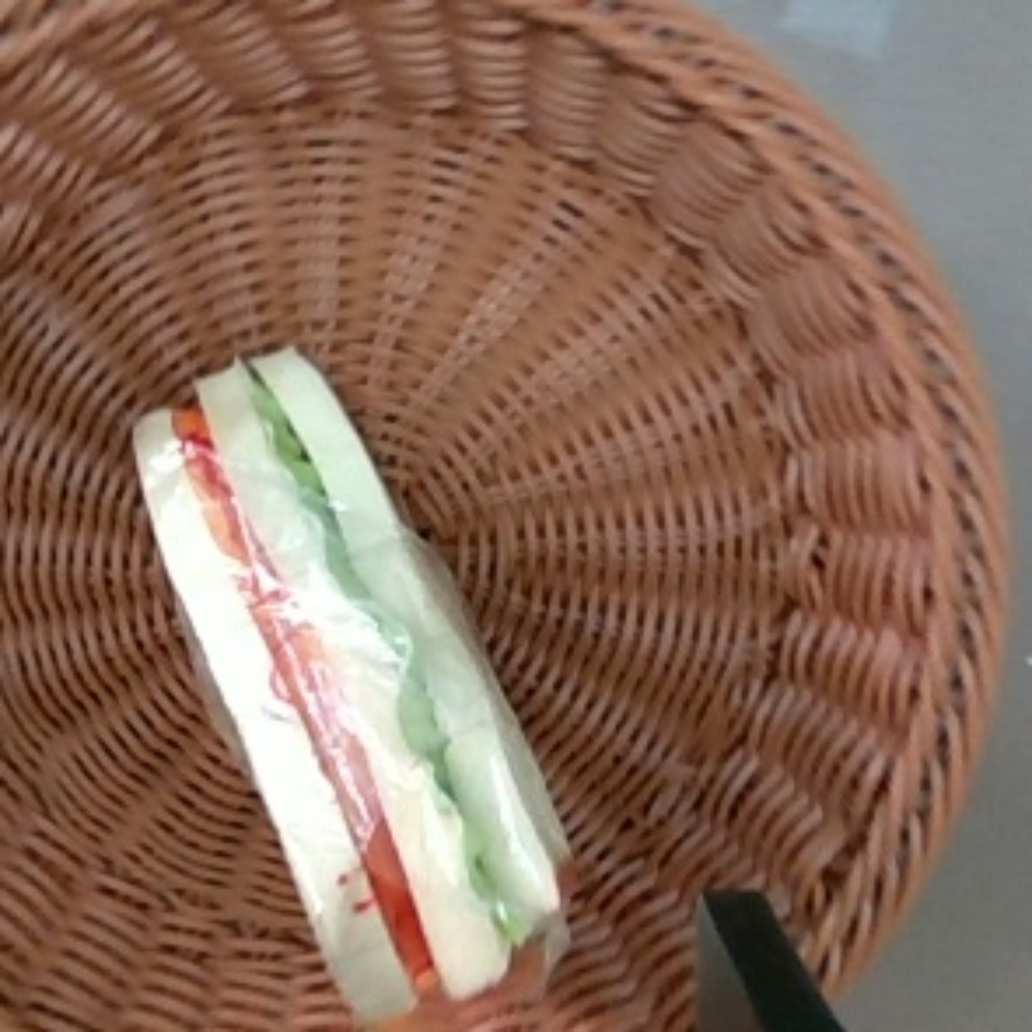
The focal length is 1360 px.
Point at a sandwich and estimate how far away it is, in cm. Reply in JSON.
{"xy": [351, 687], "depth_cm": 26.9}
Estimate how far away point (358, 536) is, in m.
0.29
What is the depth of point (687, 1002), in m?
0.32
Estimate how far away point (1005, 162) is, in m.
0.33
